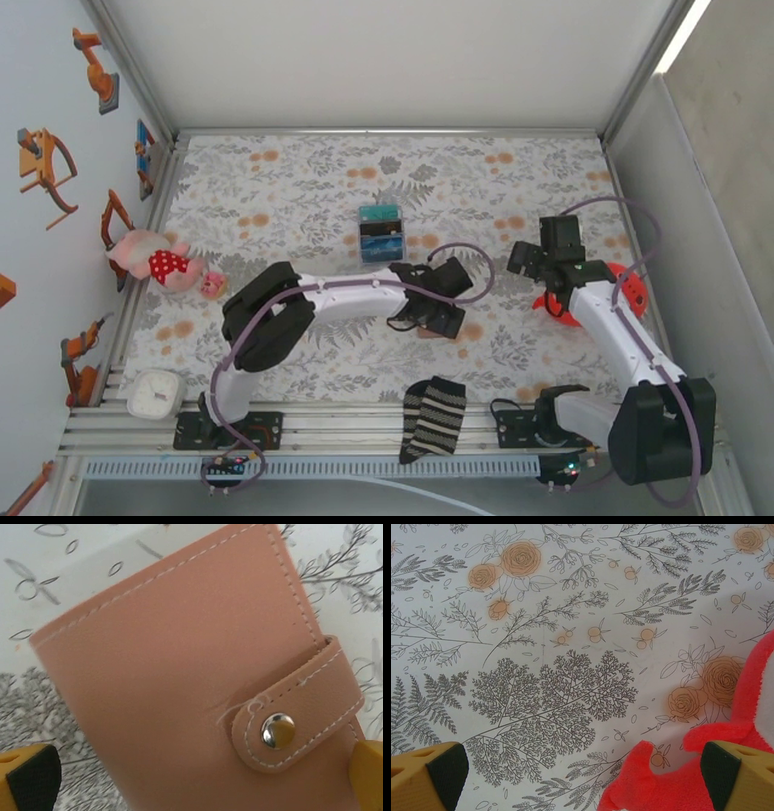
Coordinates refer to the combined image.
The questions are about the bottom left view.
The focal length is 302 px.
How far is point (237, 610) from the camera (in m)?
0.08
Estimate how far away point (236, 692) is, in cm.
8.2
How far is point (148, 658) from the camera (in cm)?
7.8
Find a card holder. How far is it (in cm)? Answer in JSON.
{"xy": [185, 683], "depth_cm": 8.0}
